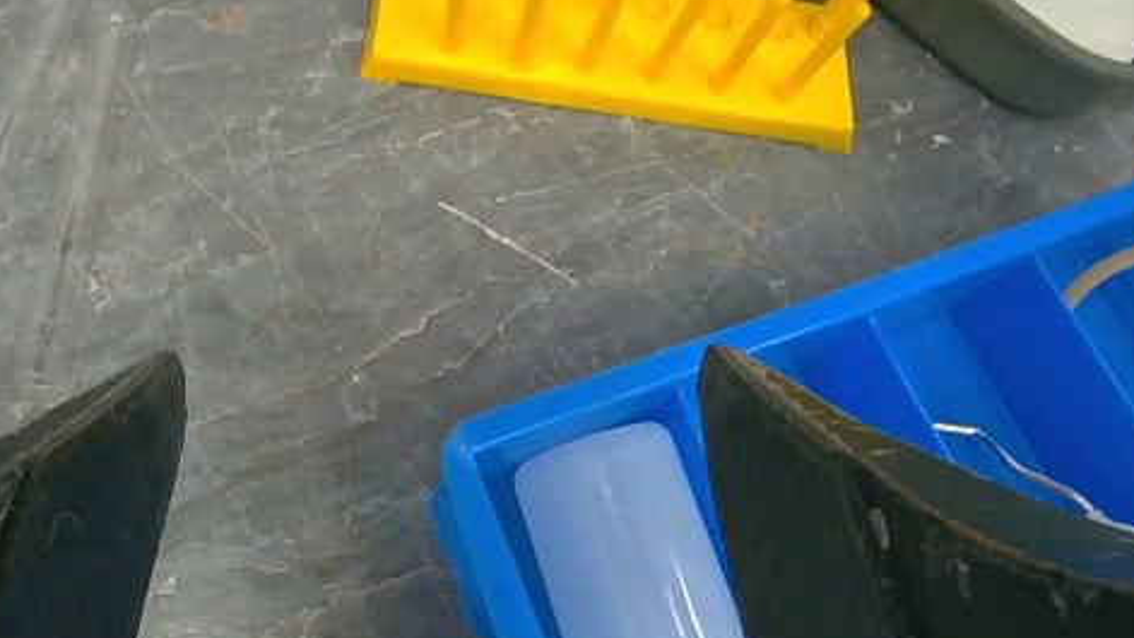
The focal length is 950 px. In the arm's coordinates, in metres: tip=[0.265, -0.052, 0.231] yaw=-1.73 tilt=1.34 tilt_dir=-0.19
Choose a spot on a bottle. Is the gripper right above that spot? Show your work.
Bottle: pixel (639, 593)
Spot straight below the gripper: (375, 572)
Offset right in the image: about 0.081 m
Offset up in the image: about -0.014 m
Image right, in the arm's axes = (cos(yaw), sin(yaw)) = (cos(-1.73), sin(-1.73)) = (-0.159, -0.987)
Image up, in the arm's axes = (-sin(yaw), cos(yaw)) = (0.987, -0.159)
Move = offset right * image right + offset up * image up = 0.081 * (-0.159, -0.987) + (-0.014) * (0.987, -0.159) = (-0.027, -0.078) m
Goal = tip + move = (0.265, -0.052) + (-0.027, -0.078) = (0.238, -0.130) m
Length of the move = sqrt((-0.027)^2 + (-0.078)^2) = 0.083 m
Lined up (within 0.02 m)? 0.083 >= 0.02, so no
